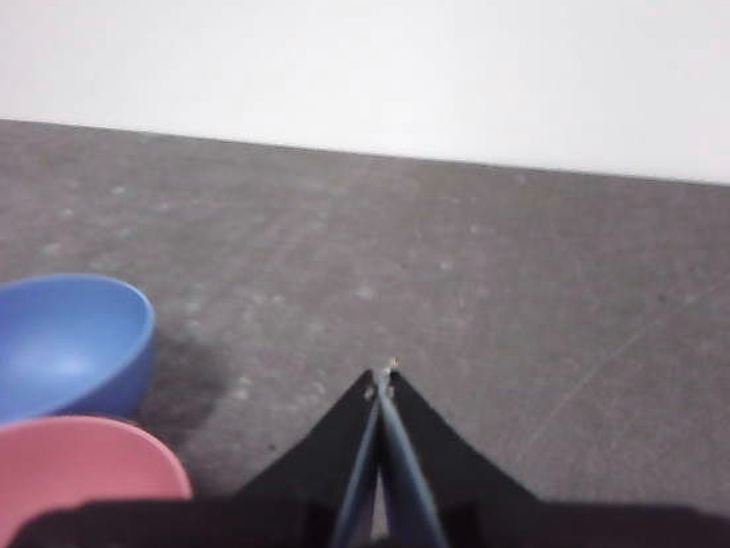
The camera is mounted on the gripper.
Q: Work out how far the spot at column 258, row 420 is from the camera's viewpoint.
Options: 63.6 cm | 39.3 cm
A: 39.3 cm
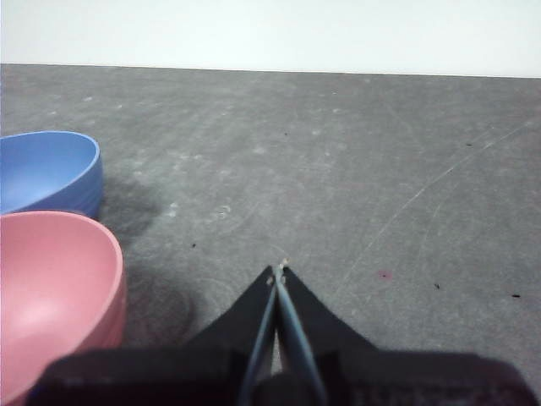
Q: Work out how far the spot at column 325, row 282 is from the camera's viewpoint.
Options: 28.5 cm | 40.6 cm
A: 28.5 cm
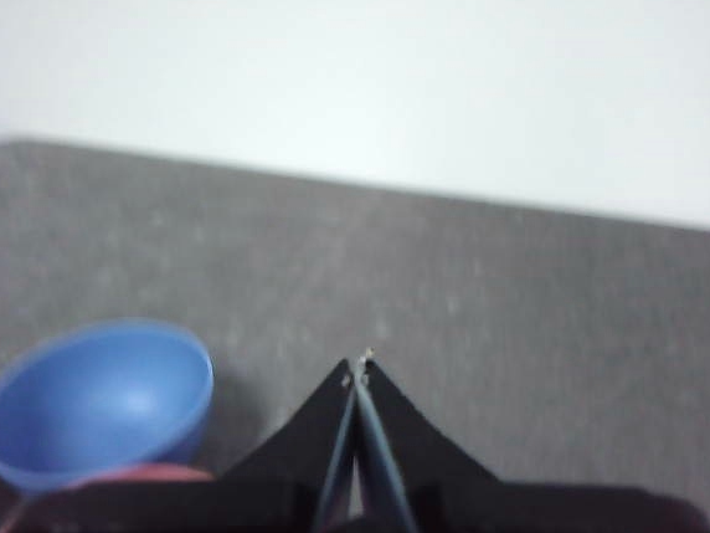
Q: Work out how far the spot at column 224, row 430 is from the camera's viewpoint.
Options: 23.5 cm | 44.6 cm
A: 44.6 cm
